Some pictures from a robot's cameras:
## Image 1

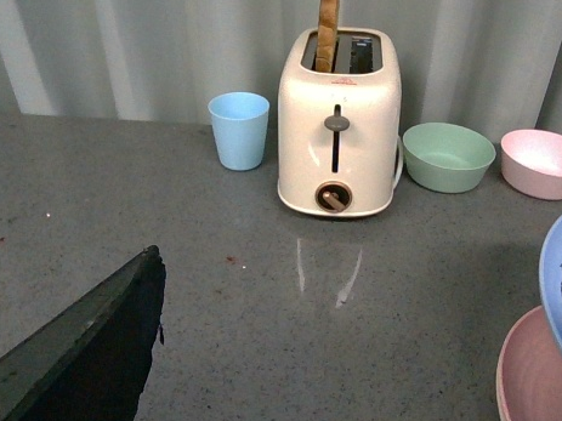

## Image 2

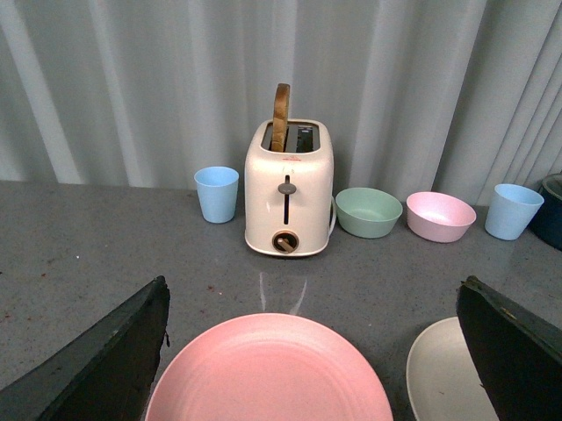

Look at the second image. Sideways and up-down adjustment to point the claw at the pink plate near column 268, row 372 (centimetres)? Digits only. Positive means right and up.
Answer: (-2.2, -27.6)
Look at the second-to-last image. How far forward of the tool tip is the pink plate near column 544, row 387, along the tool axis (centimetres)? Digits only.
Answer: 16.0
